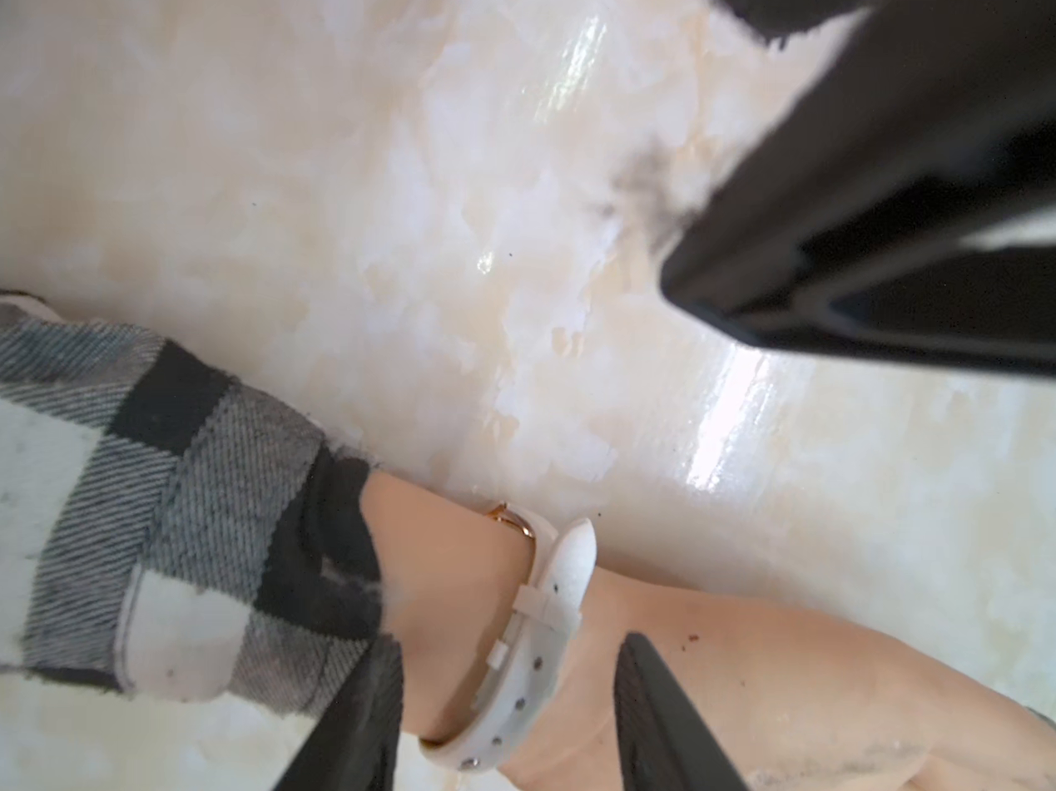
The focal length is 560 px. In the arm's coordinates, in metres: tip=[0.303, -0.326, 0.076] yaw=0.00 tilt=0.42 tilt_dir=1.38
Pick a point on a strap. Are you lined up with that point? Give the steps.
Strap: pixel (526, 656)
Going straight down, the gripper lands at: (513, 632)
Error right in the picture ~ 0.002 m
Error up in the picture ~ -0.003 m
Picture right, in the arm's axes = (cos(yaw), sin(yaw)) = (cos(0.00), sin(0.00)) = (1.000, 0.000)
Picture up, in the arm's axes = (-sin(yaw), cos(yaw)) = (0.000, 1.000)
Move = error right * picture right + error up * picture up = 0.002 * (1.000, 0.000) + (-0.003) * (0.000, 1.000) = (0.002, -0.003) m
Target = tip + move = (0.303, -0.326) + (0.002, -0.003) = (0.305, -0.329) m
Distance to move = sqrt(0.002**2 + (-0.003)**2) = 0.004 m
Lined up (within 0.02 m)? 0.004 < 0.02, so yes
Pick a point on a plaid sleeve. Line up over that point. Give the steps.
Plaid sleeve: pixel (16, 490)
Going straight down, the gripper lands at: (513, 632)
Error right in the picture ~ -0.078 m
Error up in the picture ~ 0.031 m
Picture right, in the arm's axes = (cos(yaw), sin(yaw)) = (cos(0.00), sin(0.00)) = (1.000, 0.000)
Picture up, in the arm's axes = (-sin(yaw), cos(yaw)) = (0.000, 1.000)
Move = error right * picture right + error up * picture up = -0.078 * (1.000, 0.000) + 0.031 * (0.000, 1.000) = (-0.078, 0.031) m
Target = tip + move = (0.303, -0.326) + (-0.078, 0.031) = (0.225, -0.295) m
Distance to move = sqrt((-0.078)**2 + 0.031**2) = 0.084 m
Lined up before the move (within 0.02 m)? 0.084 >= 0.02, so no
